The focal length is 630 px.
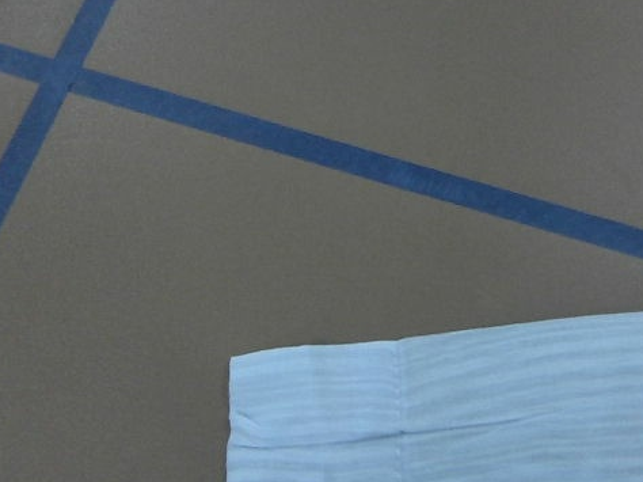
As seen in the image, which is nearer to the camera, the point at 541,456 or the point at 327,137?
the point at 541,456

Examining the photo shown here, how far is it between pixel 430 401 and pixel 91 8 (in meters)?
0.175

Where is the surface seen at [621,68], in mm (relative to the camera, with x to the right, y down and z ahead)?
(107, -61, 216)

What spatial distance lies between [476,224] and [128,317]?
0.111 meters

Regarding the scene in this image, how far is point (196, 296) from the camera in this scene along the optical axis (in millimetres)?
195

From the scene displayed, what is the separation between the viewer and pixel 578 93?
0.213 metres

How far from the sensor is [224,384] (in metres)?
0.188

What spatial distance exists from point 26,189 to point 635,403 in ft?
0.650

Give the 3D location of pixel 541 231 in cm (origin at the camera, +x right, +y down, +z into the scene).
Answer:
(7.1, -0.3, 19.9)

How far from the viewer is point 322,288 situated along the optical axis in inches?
7.68

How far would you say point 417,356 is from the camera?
0.188 metres

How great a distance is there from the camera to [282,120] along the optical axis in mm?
211

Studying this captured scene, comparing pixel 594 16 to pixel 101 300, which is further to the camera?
pixel 594 16

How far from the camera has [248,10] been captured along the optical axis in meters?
0.224

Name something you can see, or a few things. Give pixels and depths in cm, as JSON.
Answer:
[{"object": "cuff", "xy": [331, 429], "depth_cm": 18.2}]

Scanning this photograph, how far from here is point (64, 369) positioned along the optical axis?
0.189 meters

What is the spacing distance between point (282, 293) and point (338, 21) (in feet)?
0.328
